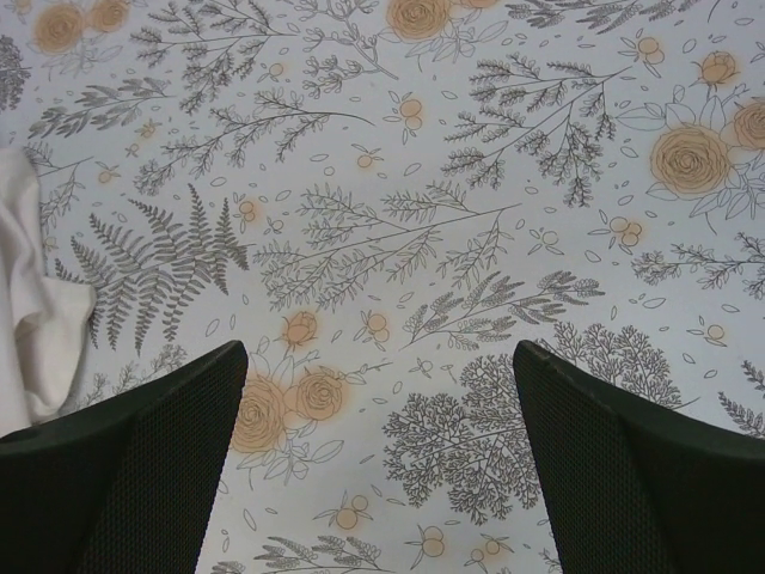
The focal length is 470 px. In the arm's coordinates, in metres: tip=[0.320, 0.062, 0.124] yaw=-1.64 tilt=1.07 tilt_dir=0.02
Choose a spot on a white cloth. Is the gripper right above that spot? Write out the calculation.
White cloth: at (43, 310)
Where the gripper would land: (416, 364)
Error right in the picture ≈ -0.239 m
Error up in the picture ≈ 0.036 m
Picture right, in the arm's axes = (cos(yaw), sin(yaw)) = (cos(-1.64), sin(-1.64)) = (-0.069, -0.998)
Picture up, in the arm's axes = (-sin(yaw), cos(yaw)) = (0.998, -0.069)
Move = error right × picture right + error up × picture up = -0.239 × (-0.069, -0.998) + 0.036 × (0.998, -0.069) = (0.052, 0.236) m
Goal = tip + move = (0.320, 0.062) + (0.052, 0.236) = (0.372, 0.298) m
Length of the move = √(0.052² + 0.236²) = 0.242 m
Lined up (within 0.02 m)? 0.242 ≥ 0.02, so no
